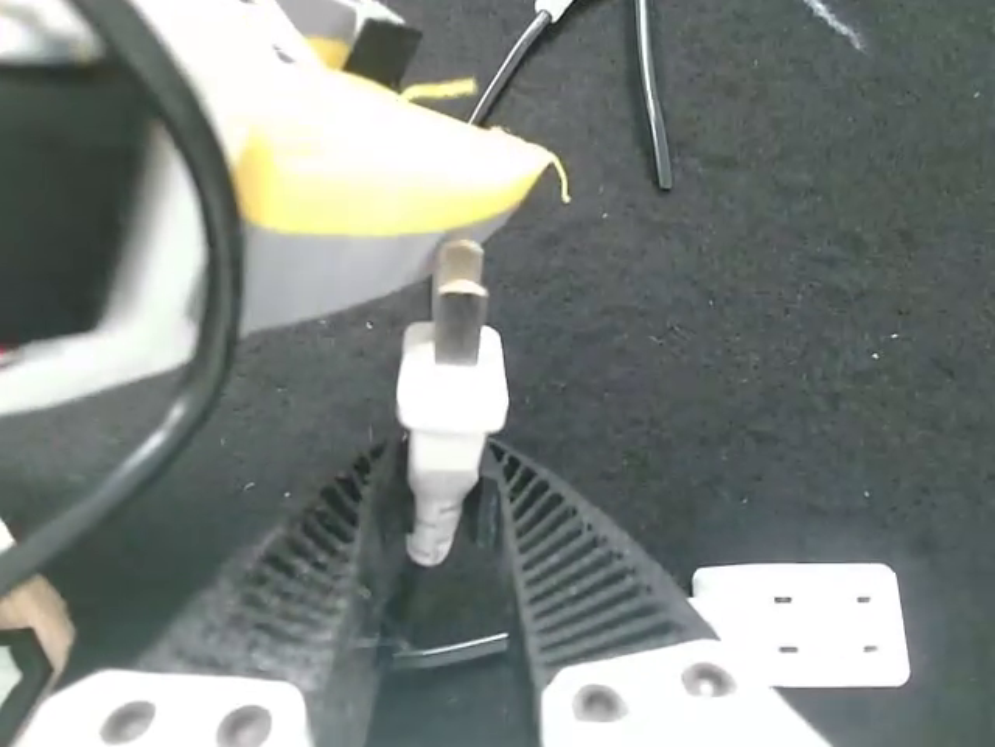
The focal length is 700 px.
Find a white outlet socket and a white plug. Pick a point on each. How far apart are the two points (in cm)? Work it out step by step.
White outlet socket: pixel (813, 623), depth ≈ 18.2 cm
White plug: pixel (451, 405), depth ≈ 10.8 cm
Gap in the image plane ≈ 10.7 cm
Depth gap = 18.2 − 10.8 = 7.4 cm
Total distance = √(gap in the image plane² + depth gap²) = √(10.7² + 7.4²) = 13.0 cm
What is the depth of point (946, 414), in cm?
22.1
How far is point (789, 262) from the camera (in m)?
0.233
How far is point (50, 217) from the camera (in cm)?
7.4
